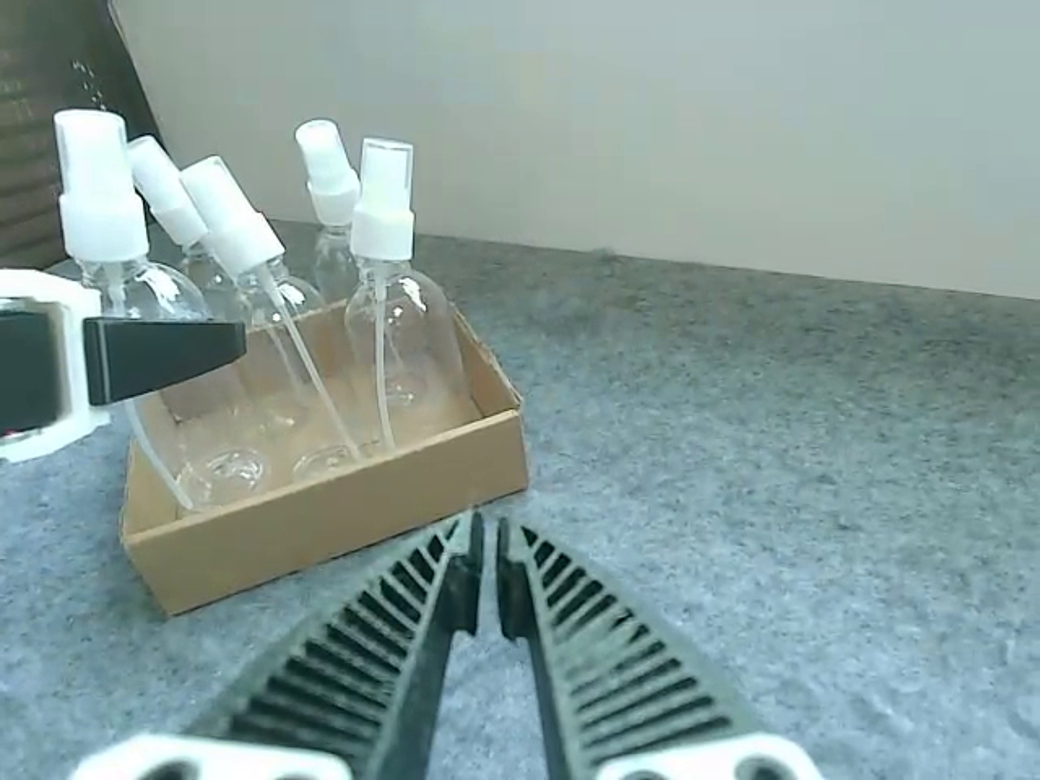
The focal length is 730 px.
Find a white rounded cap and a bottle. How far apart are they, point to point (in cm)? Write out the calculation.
White rounded cap: at (99, 203), depth: about 21.6 cm
Bottle: at (156, 177), depth: about 29.9 cm
Offset across the image: about 4.2 cm
Depth offset = 29.9 - 21.6 = 8.3 cm
Straight-line distance = sqrt(offset across the image^2 + depth offset^2) = sqrt(4.2^2 + 8.3^2) = 9.3 cm
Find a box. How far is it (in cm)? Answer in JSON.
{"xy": [197, 559], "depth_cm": 26.7}
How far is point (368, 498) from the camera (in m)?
0.282
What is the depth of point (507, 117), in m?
0.483
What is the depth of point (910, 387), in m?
0.335
